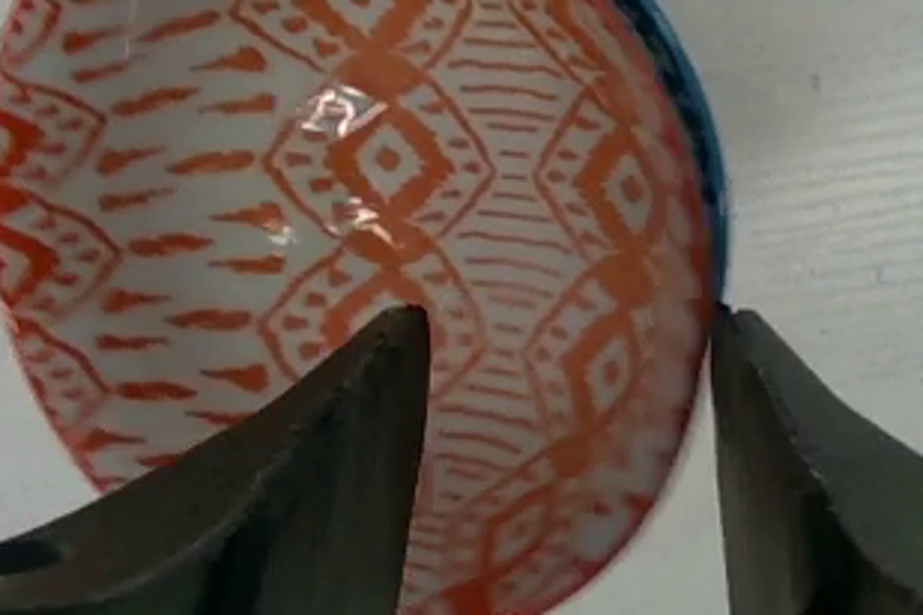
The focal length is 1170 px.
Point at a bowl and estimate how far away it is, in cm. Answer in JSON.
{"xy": [312, 88], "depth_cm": 16.9}
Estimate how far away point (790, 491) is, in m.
0.09
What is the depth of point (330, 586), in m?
0.10
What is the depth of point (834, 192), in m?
0.23
